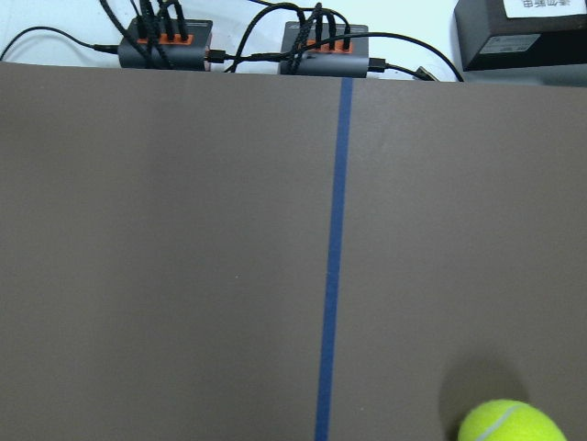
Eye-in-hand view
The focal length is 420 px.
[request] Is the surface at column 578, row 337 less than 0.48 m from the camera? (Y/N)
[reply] Y
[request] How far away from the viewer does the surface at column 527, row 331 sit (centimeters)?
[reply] 32.6 cm
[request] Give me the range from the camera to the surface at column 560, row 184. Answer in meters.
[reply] 0.347 m
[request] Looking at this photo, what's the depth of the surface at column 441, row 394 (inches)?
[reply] 12.6 in
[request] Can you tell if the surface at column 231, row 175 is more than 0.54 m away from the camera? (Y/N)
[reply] N
